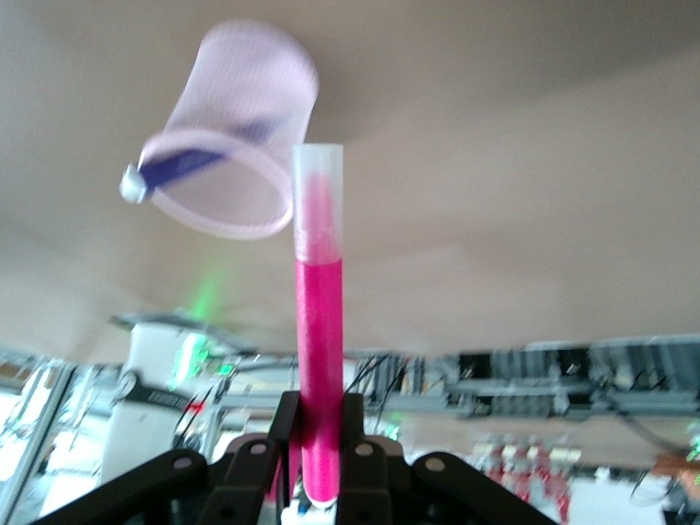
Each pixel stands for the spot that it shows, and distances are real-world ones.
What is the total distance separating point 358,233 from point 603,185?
22.1 centimetres

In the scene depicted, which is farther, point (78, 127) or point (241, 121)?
point (78, 127)

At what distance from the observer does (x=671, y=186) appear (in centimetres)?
32.7

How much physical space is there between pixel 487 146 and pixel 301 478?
25.6 centimetres

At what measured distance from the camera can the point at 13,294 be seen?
736 millimetres

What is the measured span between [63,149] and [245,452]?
0.373m

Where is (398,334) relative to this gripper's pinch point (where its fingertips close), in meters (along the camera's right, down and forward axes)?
(0.085, 0.053, 0.521)

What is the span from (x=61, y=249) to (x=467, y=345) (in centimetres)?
61.1

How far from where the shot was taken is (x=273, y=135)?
0.777 feet

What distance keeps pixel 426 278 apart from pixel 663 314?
302 mm

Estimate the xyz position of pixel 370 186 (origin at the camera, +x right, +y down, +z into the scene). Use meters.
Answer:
(0.015, -0.067, 0.367)

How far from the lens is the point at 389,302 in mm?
579

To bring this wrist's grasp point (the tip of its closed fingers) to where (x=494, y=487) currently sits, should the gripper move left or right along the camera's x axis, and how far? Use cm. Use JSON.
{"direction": "right", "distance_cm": 4.5}

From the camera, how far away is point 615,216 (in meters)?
0.365

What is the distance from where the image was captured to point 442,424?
1483mm

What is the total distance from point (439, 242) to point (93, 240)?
0.418m

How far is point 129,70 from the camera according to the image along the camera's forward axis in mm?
287

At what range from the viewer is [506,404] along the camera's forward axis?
1.263 metres

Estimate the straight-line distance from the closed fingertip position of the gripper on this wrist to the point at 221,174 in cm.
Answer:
17.2

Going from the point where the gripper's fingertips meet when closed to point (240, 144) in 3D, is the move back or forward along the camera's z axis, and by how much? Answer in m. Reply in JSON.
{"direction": "forward", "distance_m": 0.047}

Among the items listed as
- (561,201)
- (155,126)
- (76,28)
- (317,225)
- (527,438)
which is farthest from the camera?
(527,438)

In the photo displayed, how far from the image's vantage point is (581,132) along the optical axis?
0.291 metres

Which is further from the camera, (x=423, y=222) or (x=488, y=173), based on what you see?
(x=423, y=222)

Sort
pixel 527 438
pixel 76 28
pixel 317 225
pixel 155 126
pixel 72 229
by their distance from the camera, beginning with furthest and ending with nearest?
pixel 527 438, pixel 72 229, pixel 155 126, pixel 76 28, pixel 317 225

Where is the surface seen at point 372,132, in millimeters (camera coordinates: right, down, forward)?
(15, -97, 313)

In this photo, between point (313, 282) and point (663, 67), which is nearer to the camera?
point (313, 282)

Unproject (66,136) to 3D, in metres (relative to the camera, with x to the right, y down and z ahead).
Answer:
(-0.243, -0.109, 0.356)
